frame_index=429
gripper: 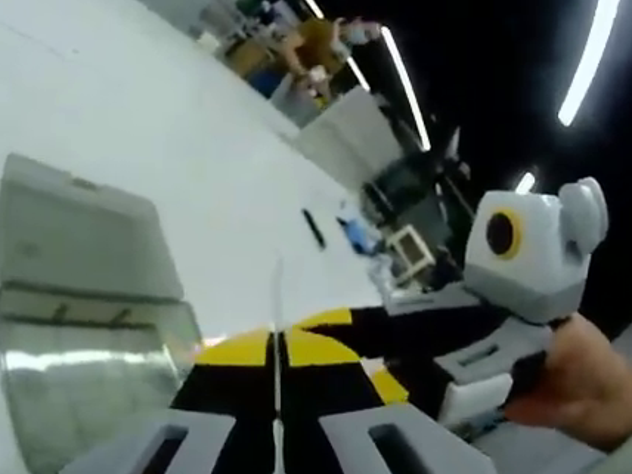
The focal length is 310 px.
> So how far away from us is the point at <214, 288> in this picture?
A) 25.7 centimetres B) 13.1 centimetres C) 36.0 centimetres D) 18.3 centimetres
C
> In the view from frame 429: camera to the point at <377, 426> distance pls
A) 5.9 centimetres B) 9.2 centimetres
A
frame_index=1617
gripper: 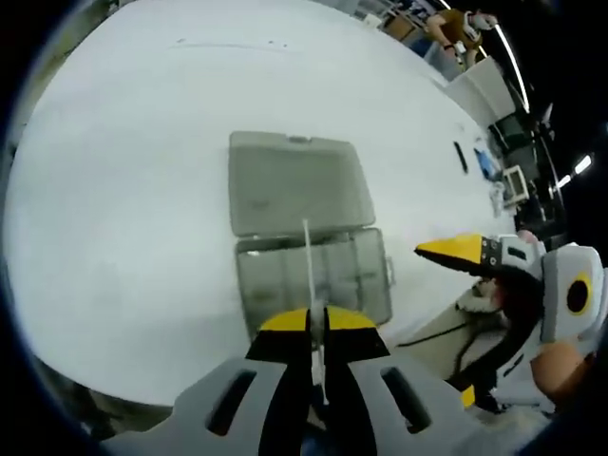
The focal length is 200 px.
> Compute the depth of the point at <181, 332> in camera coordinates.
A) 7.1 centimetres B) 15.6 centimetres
B
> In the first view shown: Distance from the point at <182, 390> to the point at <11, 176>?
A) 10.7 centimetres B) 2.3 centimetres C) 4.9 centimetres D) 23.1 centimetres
D
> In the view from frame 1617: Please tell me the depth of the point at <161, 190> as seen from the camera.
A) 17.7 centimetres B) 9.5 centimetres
A
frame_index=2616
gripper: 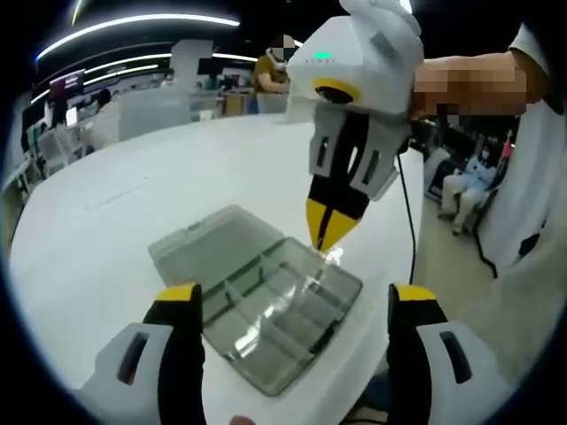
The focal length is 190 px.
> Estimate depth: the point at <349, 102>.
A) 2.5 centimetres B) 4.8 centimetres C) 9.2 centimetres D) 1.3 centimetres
C
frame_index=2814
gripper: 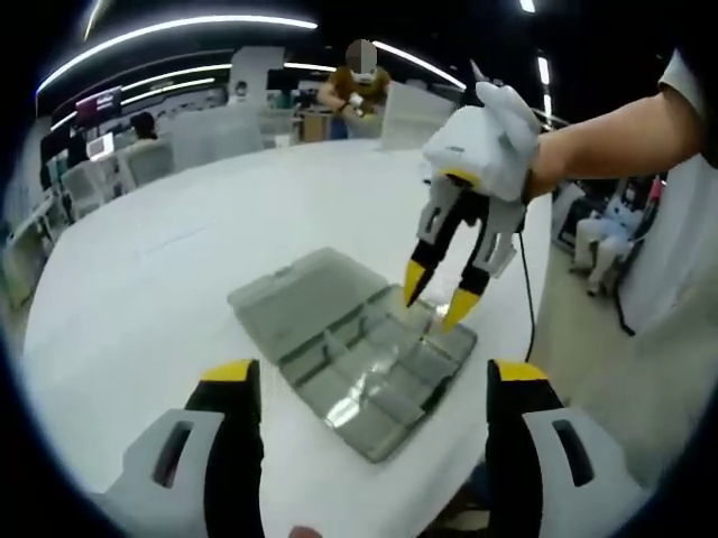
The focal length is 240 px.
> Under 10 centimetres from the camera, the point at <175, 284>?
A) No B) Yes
A
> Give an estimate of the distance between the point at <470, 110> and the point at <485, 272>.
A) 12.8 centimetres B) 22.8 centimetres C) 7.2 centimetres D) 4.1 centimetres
A
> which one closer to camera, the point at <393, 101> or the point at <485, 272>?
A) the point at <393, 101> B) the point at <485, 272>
B
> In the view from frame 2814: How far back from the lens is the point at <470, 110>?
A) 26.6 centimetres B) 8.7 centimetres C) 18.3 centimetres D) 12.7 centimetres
D
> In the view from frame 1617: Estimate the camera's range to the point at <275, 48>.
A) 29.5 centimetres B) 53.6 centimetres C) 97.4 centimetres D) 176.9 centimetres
A
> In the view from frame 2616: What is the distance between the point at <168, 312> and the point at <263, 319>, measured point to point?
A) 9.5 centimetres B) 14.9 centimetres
B
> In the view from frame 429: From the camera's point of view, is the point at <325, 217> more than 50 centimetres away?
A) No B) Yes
B
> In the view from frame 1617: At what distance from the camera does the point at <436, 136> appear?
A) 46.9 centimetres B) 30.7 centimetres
A
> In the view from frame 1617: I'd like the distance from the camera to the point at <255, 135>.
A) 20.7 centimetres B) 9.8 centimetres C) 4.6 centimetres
A
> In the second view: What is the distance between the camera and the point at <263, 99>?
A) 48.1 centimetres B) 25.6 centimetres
B
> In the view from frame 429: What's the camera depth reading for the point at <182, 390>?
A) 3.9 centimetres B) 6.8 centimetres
B
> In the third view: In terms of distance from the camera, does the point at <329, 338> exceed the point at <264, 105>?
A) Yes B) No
B
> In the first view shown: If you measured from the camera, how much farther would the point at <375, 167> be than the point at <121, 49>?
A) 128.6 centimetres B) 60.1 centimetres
A
